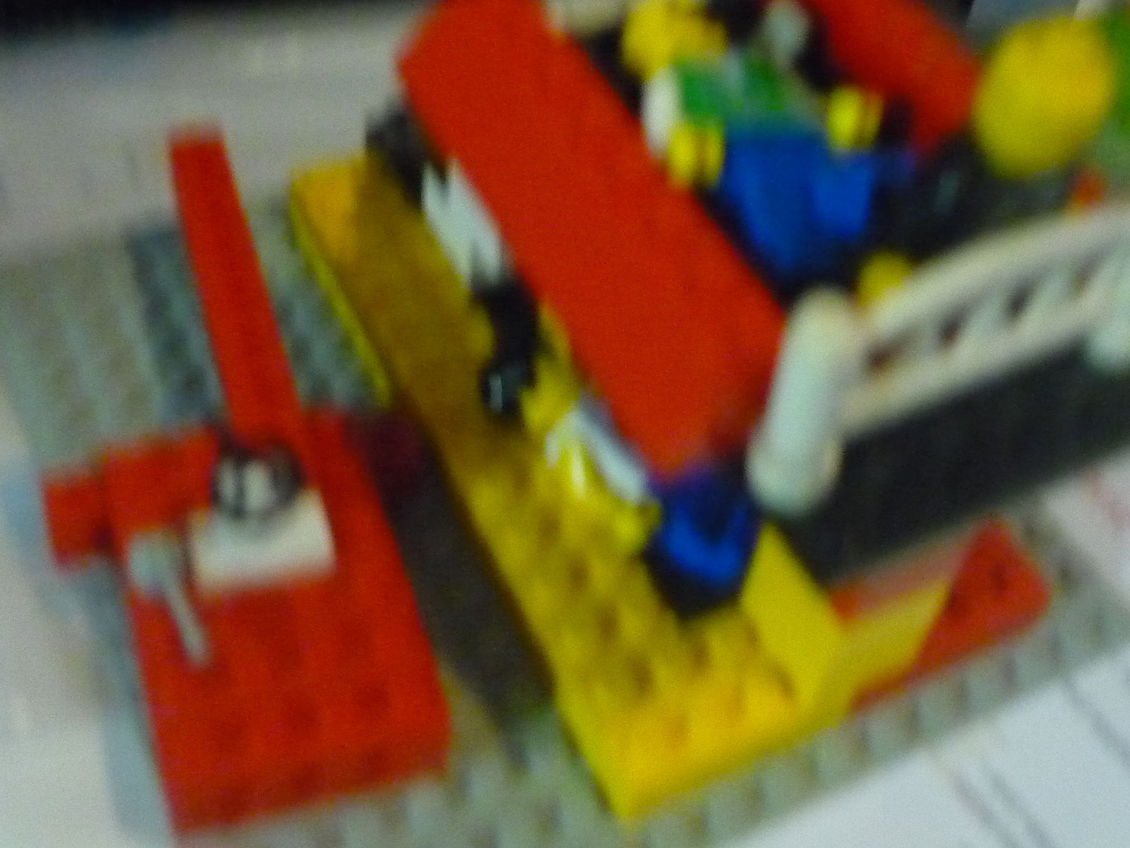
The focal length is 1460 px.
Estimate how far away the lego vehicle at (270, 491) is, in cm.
20.1
